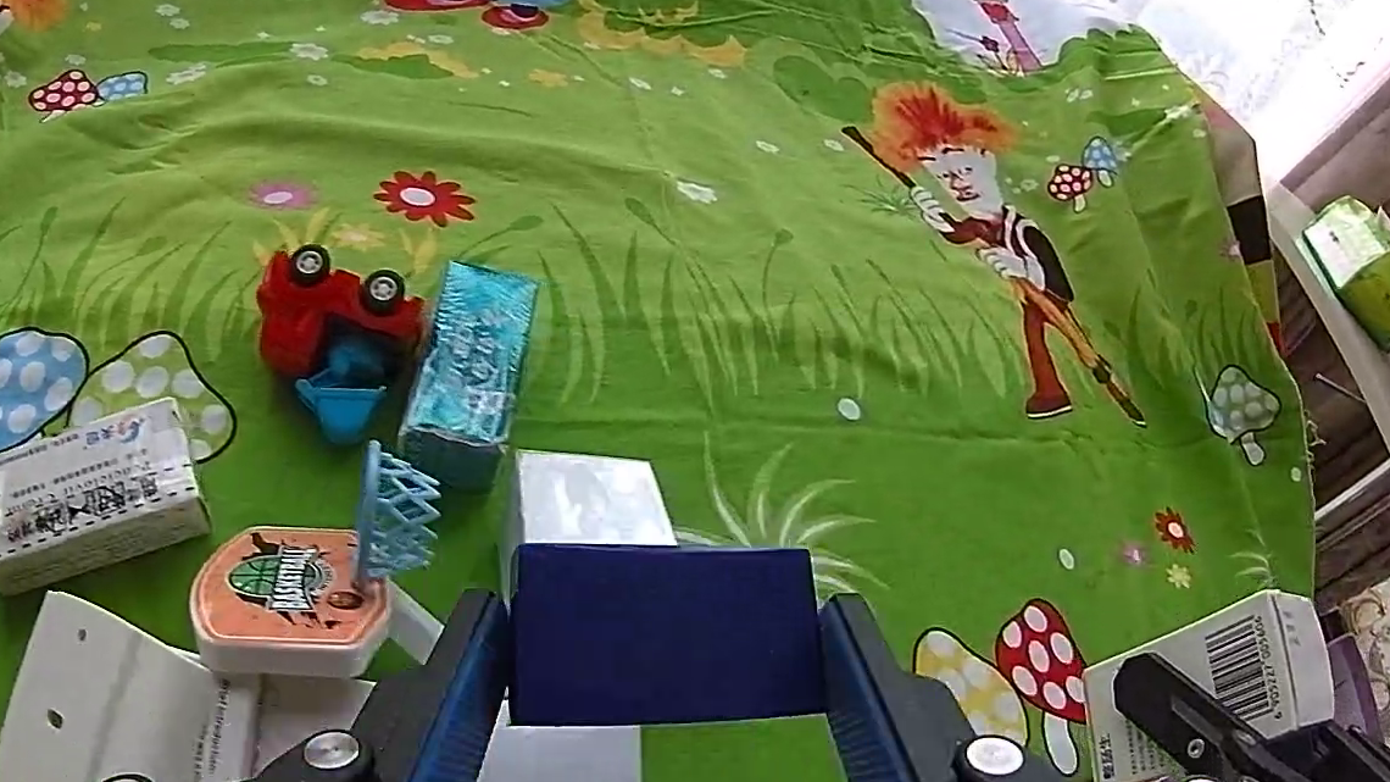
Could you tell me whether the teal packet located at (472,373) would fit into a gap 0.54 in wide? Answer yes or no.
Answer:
no
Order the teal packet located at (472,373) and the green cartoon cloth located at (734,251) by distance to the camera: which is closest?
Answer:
the teal packet
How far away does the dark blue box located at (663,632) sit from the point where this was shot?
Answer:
about 10.8 cm
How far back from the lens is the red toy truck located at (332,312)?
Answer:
about 20.6 cm
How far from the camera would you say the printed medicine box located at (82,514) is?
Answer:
about 14.8 cm
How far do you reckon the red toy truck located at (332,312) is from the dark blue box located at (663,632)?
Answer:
about 15.1 cm
